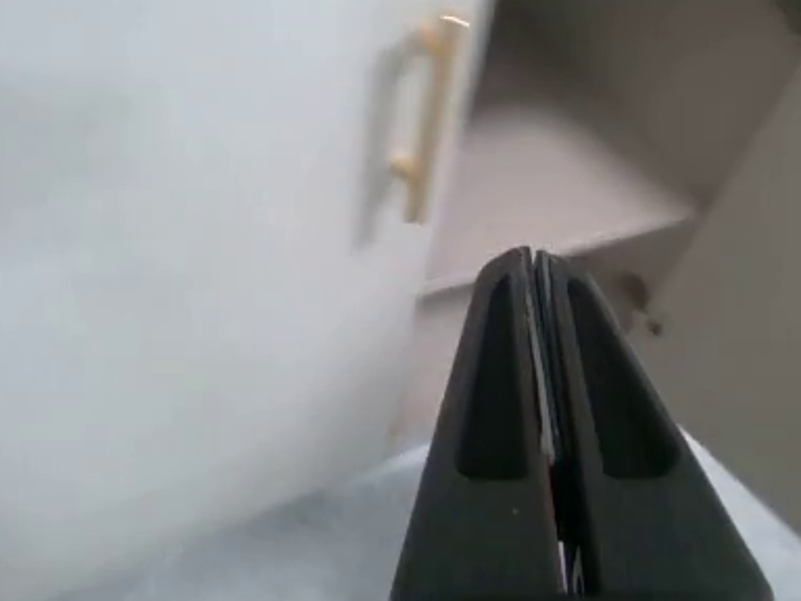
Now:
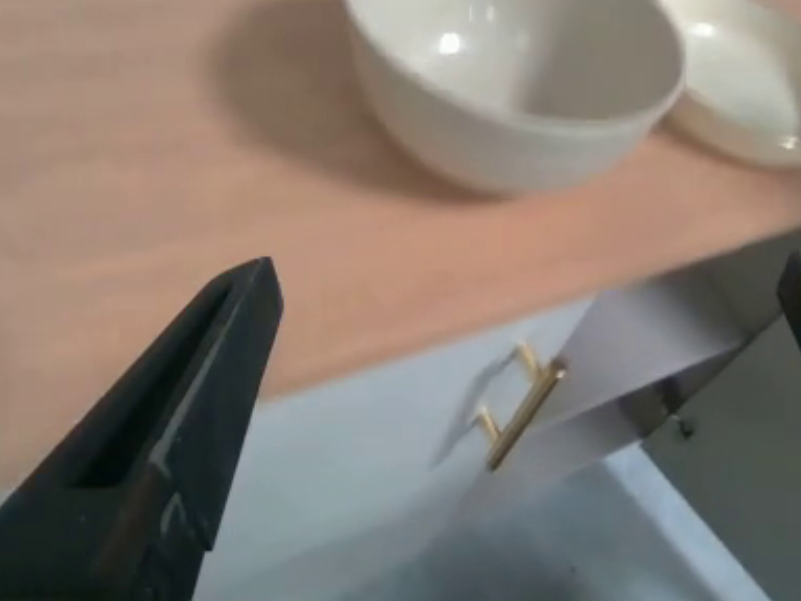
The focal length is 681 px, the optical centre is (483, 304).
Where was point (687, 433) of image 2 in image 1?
[656, 332]
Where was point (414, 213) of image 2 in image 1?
out of view
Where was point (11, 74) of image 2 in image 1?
out of view
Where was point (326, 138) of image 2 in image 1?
out of view
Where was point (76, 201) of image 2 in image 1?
out of view
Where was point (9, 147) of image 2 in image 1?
out of view
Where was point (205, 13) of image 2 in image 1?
out of view
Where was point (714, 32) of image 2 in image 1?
out of view
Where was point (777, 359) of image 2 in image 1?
[735, 219]
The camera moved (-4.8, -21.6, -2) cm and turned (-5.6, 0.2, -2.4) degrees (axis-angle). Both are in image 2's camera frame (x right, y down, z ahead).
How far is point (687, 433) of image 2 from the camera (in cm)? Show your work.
Same point in image 1: (656, 332)
Lens distortion: small
Without the rotation = (656, 332) rotated by (5.6, -0.2, 2.4) degrees = (654, 273)
Parallax in y = 273 - 433 = -160 px
Pixels from centre = 273 - 304 = -31 px
Depth = (focal length * move down - pixels from centre * move ahead) / parallax = (681 * (-21.6) - (-31) * (-2)) / (-160) = (-14709.6 - 62) / (-160) = -14771.6 / (-160) = 92.3 cm
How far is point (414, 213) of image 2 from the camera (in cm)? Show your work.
Same point in image 1: out of view, so can't triangulate
Estimated depth ~ 27.4 cm
